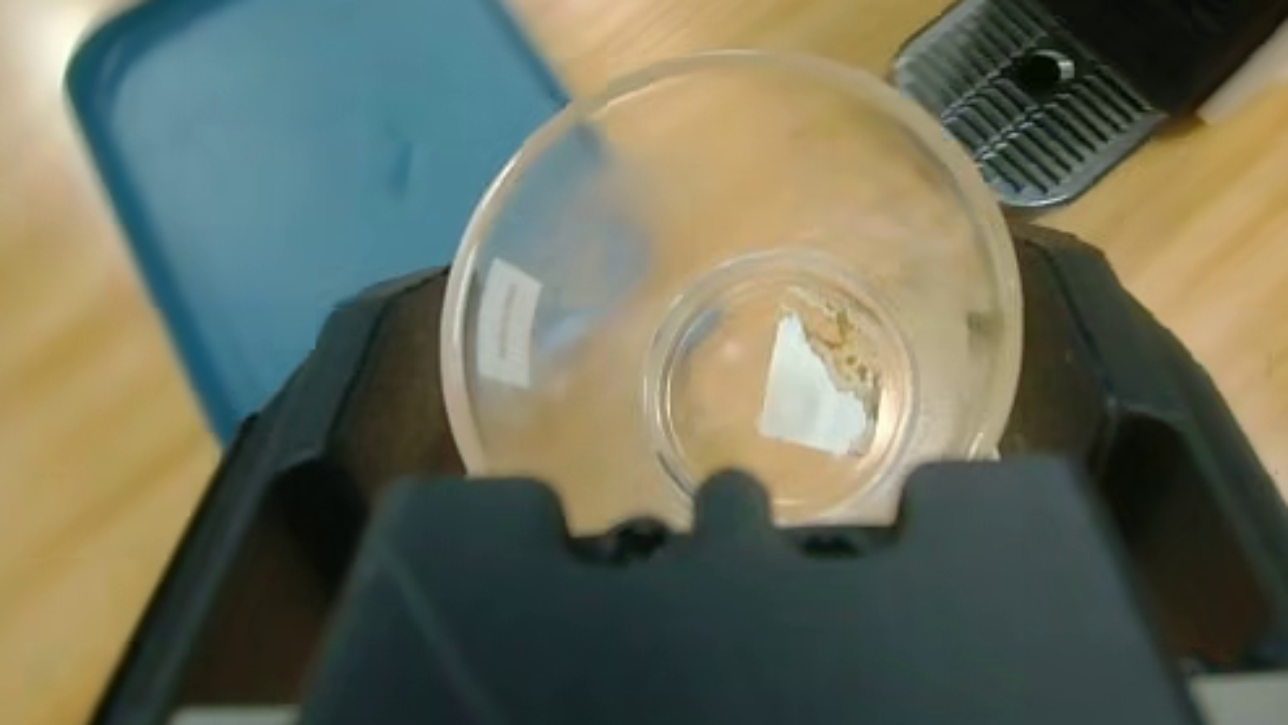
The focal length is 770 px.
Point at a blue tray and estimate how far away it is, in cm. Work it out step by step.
Pixel: (301, 116)
Endpoints: (133, 251), (502, 6)
Span in the image = √((502 − 133)² + (251 − 6)²) = 443 px
Physical span ≈ 17.3 cm
Depth = focal length × physical span ÷ span in the image = 770 × 17.3 ÷ 443 = 30.1 cm
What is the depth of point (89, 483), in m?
0.278
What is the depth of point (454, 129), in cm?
31.0
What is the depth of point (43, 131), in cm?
32.0
